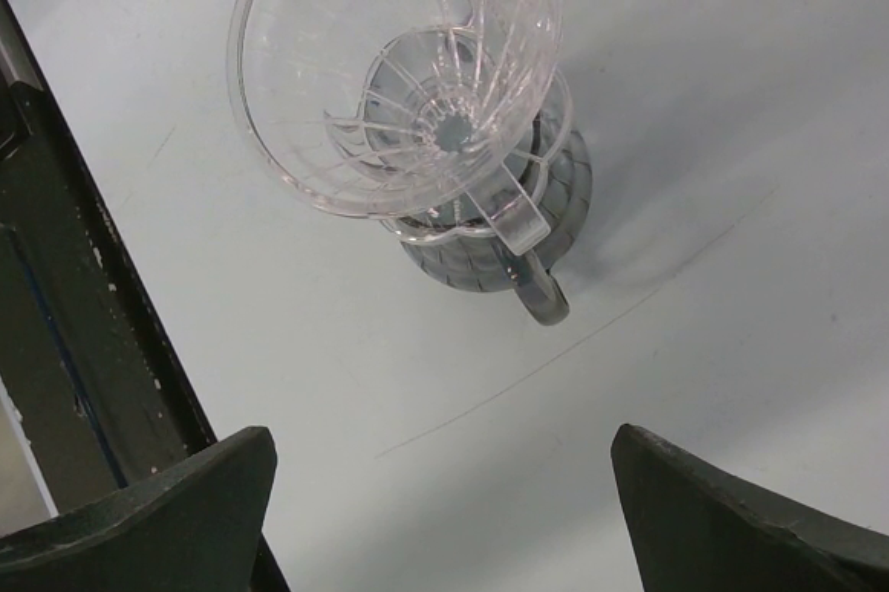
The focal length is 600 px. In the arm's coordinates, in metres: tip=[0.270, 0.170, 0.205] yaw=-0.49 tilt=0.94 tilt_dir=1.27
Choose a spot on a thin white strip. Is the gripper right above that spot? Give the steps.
Thin white strip: at (14, 413)
Where the gripper would land: (534, 410)
Error right in the picture ≈ -0.383 m
Error up in the picture ≈ -0.004 m
Picture right, in the arm's axes = (cos(yaw), sin(yaw)) = (cos(-0.49), sin(-0.49)) = (0.882, -0.471)
Picture up, in the arm's axes = (-sin(yaw), cos(yaw)) = (0.471, 0.882)
Move = error right × picture right + error up × picture up = -0.383 × (0.882, -0.471) + (-0.004) × (0.471, 0.882) = (-0.340, 0.177) m
Target = tip + move = (0.270, 0.170) + (-0.340, 0.177) = (-0.070, 0.347) m
Distance to move = √((-0.340)² + 0.177²) = 0.383 m
Lined up (within 0.02 m)? 0.383 ≥ 0.02, so no
